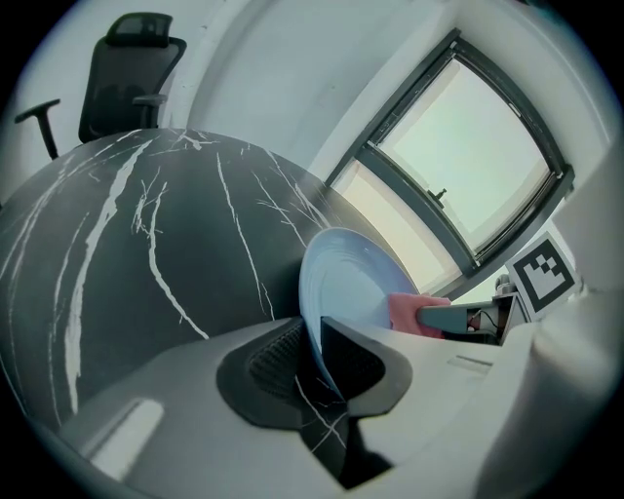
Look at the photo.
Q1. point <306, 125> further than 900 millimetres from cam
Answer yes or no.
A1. no

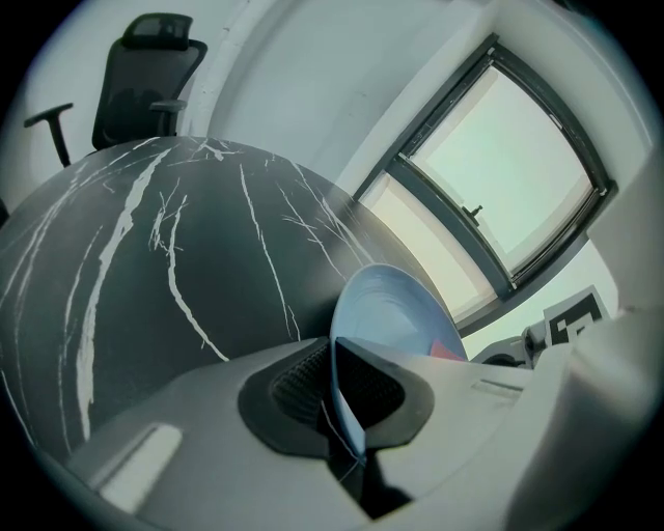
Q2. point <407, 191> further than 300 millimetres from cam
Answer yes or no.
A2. yes

